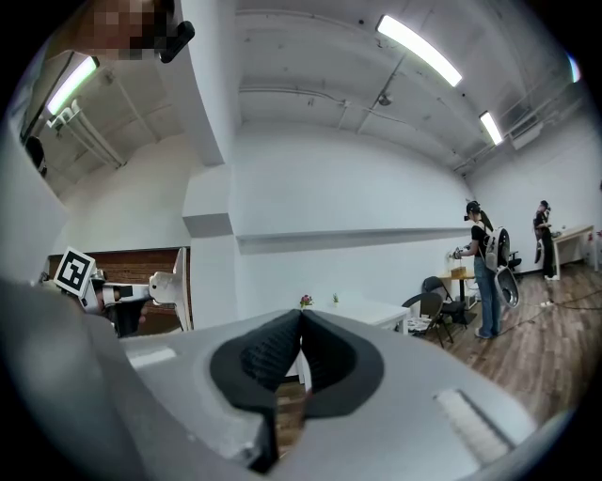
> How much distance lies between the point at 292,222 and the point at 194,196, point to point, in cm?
Somewhere around 88.5 centimeters.
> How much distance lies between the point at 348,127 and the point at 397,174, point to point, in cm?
Somewhere around 101.4 centimeters.
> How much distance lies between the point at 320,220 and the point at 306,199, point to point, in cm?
Somewhere around 25.0 centimeters.
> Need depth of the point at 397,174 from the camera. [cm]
About 174.0 centimeters.
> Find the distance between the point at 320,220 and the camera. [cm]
About 133.4 centimeters.
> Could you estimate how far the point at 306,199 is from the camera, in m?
I'd say 1.365 meters.
